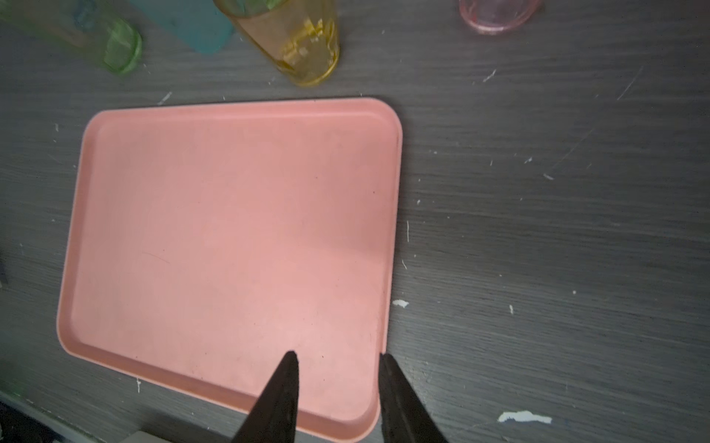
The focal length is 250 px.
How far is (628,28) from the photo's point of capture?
7.08 inches

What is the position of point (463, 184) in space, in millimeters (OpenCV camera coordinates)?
(98, -29, 201)

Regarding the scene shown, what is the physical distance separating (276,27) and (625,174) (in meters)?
0.26

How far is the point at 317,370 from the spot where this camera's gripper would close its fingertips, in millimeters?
146

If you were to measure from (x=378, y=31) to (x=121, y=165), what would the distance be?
325 mm

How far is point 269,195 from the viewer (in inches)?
9.63

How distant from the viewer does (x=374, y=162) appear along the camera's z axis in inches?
8.64

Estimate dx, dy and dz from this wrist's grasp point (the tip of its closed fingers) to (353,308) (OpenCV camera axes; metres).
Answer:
(0.011, 0.019, 0.121)

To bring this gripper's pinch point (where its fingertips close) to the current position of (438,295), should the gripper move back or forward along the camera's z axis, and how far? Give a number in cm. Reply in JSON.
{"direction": "forward", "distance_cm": 10.5}

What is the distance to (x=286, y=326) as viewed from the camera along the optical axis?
9.07 inches

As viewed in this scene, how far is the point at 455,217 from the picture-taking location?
0.20m

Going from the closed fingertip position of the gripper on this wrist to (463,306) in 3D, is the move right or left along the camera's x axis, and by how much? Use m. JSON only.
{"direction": "right", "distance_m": 0.097}

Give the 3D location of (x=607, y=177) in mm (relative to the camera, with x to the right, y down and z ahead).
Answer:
(189, -30, 176)

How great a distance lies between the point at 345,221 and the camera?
8.76 inches

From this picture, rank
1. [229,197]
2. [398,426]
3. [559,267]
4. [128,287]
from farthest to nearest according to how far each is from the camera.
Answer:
[128,287] → [229,197] → [559,267] → [398,426]

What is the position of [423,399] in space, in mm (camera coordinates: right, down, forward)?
(65, 131, 197)

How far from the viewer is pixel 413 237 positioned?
20.8 cm

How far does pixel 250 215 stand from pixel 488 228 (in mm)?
213

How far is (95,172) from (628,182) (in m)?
0.53

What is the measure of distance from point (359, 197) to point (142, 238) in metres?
0.25

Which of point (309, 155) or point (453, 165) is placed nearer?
point (453, 165)

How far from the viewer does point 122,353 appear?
27.8cm

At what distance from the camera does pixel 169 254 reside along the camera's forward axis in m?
0.27

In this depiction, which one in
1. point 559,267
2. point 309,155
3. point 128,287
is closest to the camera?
point 559,267

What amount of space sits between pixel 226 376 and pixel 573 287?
0.992 ft

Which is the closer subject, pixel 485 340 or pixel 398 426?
pixel 398 426

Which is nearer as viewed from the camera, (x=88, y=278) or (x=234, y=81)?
(x=234, y=81)
